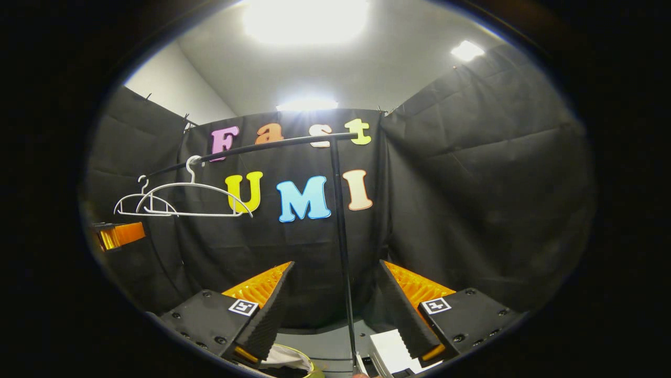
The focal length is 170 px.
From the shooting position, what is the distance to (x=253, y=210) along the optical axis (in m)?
1.013

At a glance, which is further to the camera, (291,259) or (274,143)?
(291,259)

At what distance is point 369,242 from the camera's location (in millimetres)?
1060

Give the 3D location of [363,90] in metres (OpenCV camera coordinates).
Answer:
(0.474, -2.085, 2.478)

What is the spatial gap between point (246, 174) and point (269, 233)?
1.630ft

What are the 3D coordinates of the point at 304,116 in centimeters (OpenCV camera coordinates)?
(-26.4, -69.8, 121.5)

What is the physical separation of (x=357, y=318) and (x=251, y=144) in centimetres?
180.0

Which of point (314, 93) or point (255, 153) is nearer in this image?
point (255, 153)

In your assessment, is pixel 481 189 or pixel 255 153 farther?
pixel 255 153

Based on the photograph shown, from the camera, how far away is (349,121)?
4.080 feet

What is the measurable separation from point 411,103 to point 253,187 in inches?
48.87

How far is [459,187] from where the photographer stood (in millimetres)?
606

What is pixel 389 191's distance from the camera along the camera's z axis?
111.7 cm

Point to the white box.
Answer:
(390, 354)

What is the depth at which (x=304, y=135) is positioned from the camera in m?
1.179

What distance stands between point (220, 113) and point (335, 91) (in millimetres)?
2116

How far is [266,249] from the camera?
96.1cm

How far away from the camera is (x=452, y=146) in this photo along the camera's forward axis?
2.028ft
